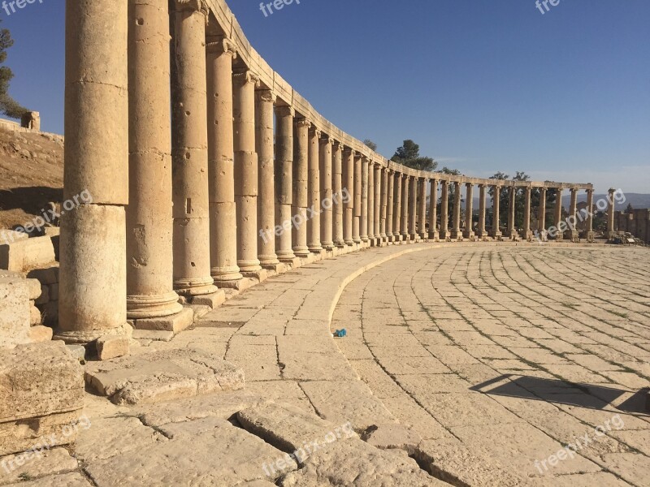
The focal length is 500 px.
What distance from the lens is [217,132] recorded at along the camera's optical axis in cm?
1046

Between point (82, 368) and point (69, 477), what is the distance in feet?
2.72

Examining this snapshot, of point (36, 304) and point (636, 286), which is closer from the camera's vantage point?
point (36, 304)

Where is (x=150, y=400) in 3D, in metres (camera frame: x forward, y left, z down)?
(4.27, 1.50, 1.35)

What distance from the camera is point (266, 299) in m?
9.91

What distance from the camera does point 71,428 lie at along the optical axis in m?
3.42

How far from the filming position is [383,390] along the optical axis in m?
5.92

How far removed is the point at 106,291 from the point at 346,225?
61.5ft

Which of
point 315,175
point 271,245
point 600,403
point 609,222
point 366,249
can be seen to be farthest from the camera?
point 609,222

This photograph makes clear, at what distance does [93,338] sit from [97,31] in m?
3.43

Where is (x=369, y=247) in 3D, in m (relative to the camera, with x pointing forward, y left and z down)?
(27.02, -2.41, 0.24)

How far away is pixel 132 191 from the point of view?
6961 mm

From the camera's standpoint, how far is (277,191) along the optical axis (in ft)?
52.0

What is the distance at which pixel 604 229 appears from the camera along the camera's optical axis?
56.3 m

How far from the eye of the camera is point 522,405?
5574 mm

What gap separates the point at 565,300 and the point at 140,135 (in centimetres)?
1062

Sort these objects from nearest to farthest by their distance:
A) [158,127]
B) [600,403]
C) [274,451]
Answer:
[274,451]
[600,403]
[158,127]

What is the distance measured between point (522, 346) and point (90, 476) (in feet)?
22.7

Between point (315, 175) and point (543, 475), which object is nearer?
point (543, 475)

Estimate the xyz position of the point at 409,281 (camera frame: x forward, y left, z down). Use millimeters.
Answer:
(15500, -2647, 1178)

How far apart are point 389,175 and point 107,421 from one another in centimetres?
3102

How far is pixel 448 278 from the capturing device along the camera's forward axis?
16.2 m

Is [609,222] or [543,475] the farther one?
[609,222]
